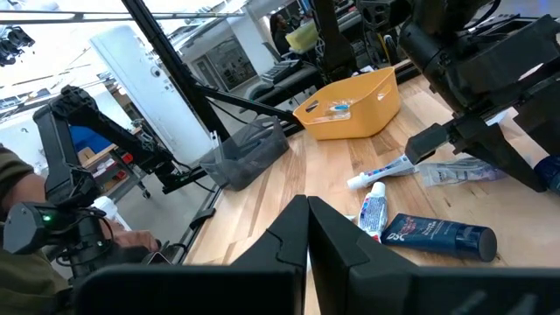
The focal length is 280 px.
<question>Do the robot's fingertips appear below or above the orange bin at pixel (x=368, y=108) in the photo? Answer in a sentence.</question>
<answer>The robot's fingertips appear below the orange bin at pixel (x=368, y=108) in the photo.</answer>
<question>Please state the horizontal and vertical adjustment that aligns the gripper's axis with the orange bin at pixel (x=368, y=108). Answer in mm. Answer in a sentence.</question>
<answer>It's 142 mm right and 35 mm down.</answer>
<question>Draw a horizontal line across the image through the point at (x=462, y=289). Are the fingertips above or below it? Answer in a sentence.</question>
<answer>The fingertips appear above the point at (x=462, y=289) in the image.</answer>
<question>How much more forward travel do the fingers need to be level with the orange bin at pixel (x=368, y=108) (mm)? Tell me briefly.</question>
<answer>398 mm from the fingertips.</answer>
